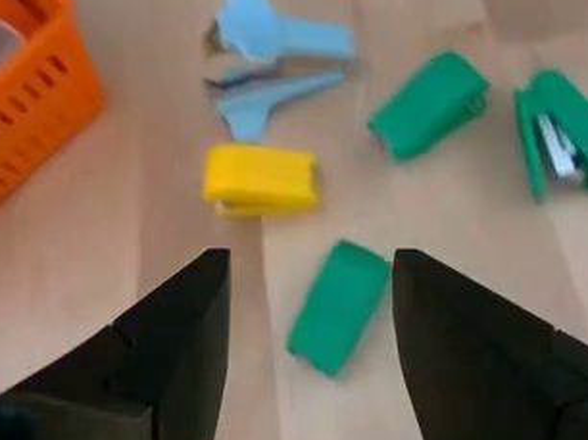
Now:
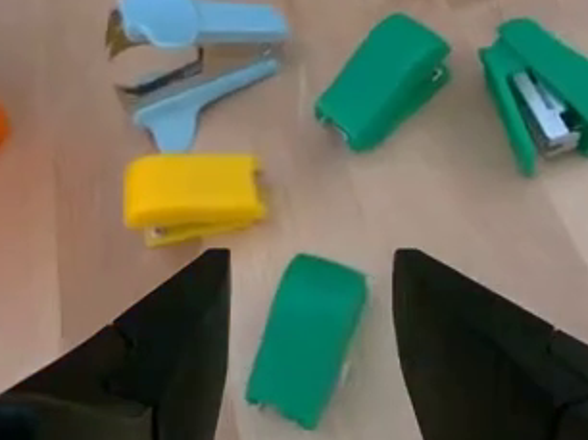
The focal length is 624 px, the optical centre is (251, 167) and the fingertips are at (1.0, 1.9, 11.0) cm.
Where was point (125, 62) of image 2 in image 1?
[216, 62]
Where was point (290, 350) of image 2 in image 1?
[325, 315]
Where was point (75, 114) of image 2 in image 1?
[163, 93]
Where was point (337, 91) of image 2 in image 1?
[388, 112]
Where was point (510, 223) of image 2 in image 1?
[518, 238]
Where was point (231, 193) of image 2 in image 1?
[291, 183]
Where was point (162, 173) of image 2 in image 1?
[236, 160]
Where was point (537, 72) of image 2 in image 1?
[557, 117]
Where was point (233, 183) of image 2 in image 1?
[293, 175]
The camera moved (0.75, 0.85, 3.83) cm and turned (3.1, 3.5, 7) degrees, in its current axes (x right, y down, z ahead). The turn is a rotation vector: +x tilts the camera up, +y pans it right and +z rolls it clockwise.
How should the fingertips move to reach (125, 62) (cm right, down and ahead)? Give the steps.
Same point in image 1: (216, 62)
Lens distortion: small
Corrected for the turn = (216, 62) rotated by (-3.1, -3.5, -7) degrees = (168, 103)
Disparity in x = 168 - 125 = 43 px
Pixels from centre = 168 - 251 = -83 px
Depth = (focal length · move right - pixels from centre · move ahead) / disparity = (624 · 0.75 - (-83) · 3.83) / 43 = (468 - (-317.89)) / 43 = 785.89 / 43 = 18.3 cm
Right of the camera = (x - centre x) · depth / focal length = (125 - 251) · 18.3 / 624 = -3.7 cm
Down from the camera = (y - centre y) · depth / focal length = (62 - 167) · 18.3 / 624 = -3.1 cm
Offset = (right, down, depth) - fingertips = (-3.7, -3.1, 18.3) - (1.0, 1.9, 11.0) = (-4.7, -5.0, 7.3) cm
Would closing now pinch that exact spot? no
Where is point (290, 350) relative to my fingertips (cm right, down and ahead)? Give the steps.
Same point in image 1: (325, 315)
Lens distortion: small
Corrected for the turn = (325, 315) rotated by (-3.1, -3.5, -7) degrees = (307, 342)
Disparity in x = 307 - 290 = 17 px
Pixels from centre = 307 - 251 = 56 px
Depth = (focal length · move right - pixels from centre · move ahead) / disparity = (624 · 0.75 - 56 · 3.83) / 17 = (468 - 214.48) / 17 = 253.52 / 17 = 14.9 cm
Right of the camera = (x - centre x) · depth / focal length = (290 - 251) · 14.9 / 624 = 0.9 cm
Down from the camera = (y - centre y) · depth / focal length = (350 - 167) · 14.9 / 624 = 4.4 cm
Offset = (right, down, depth) - fingertips = (0.9, 4.4, 14.9) - (1.0, 1.9, 11.0) = (-0.1, 2.5, 3.9) cm
Would closing now pinch that exact spot? no
